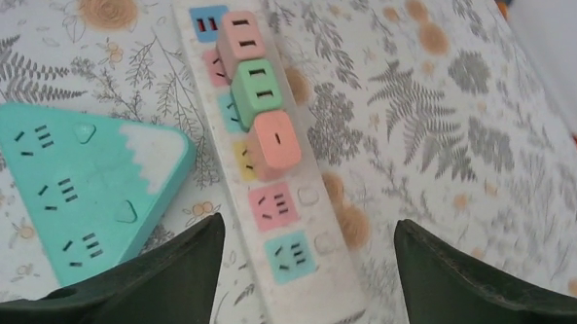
If the arm is centered on the green plug near x=261, y=87 and needs to be centered on the teal triangular socket block near x=82, y=189, does it move left or right in the camera view?
left
If I poke the teal triangular socket block near x=82, y=189 on its left side, will it slide toward the centre of the photo?
yes
Which of the gripper's sides, right or left, faces away from the pink plug near x=241, y=38 from the wrist camera's view?
right
Trimming the picture strip by strip from its top, does the orange plug near x=273, y=139 survive longer than the pink plug near x=241, y=38?
yes
